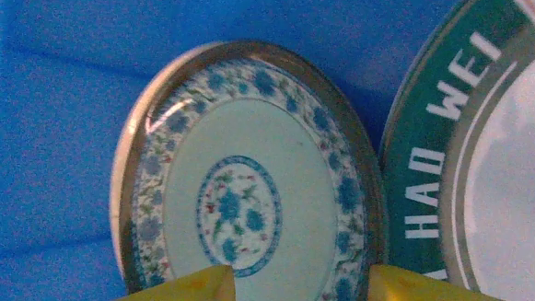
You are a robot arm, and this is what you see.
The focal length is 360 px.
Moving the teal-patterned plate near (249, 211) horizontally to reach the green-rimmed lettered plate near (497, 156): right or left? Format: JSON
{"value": "right"}

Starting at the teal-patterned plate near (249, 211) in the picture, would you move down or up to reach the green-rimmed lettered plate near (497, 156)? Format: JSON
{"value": "up"}

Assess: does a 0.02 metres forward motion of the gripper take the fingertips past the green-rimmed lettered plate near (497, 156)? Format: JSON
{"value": false}

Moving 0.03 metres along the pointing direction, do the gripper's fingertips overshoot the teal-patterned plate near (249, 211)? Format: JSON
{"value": false}

